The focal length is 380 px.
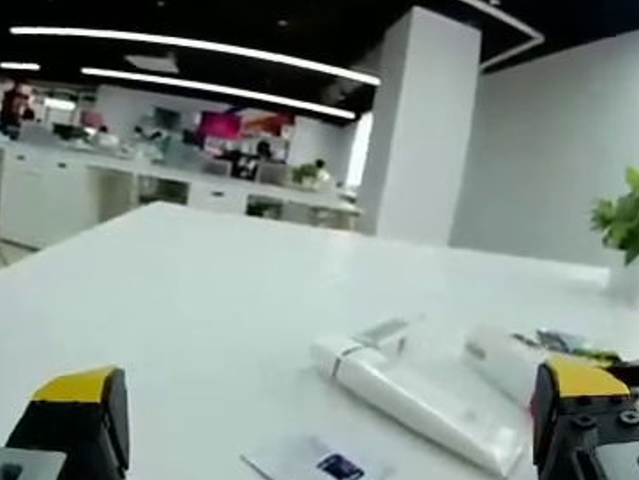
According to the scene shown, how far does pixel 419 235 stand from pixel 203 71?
3.770 metres

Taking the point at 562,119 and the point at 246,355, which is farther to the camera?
the point at 562,119

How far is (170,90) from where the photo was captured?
15.459 ft

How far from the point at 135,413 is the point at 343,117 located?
5242mm

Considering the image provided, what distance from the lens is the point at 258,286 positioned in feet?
1.640

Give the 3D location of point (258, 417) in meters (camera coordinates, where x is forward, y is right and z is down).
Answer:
(0.217, -0.038, 0.113)

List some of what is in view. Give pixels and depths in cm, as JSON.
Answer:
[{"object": "white table", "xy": [165, 285], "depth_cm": 41.7}]

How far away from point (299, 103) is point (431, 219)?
112.83 inches

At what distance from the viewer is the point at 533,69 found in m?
2.930

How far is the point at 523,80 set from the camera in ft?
10.119

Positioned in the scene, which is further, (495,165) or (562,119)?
(495,165)

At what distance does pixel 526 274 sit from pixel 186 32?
4642 millimetres

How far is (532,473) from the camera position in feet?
0.576

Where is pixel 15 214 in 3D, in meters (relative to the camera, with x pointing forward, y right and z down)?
(2.054, -2.214, -0.113)

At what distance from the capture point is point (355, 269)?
72.0 cm

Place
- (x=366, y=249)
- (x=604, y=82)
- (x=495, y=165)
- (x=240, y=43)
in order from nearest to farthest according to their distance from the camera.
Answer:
1. (x=366, y=249)
2. (x=604, y=82)
3. (x=495, y=165)
4. (x=240, y=43)

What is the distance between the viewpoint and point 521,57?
3074mm

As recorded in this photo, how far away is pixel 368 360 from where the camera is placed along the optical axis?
0.280m
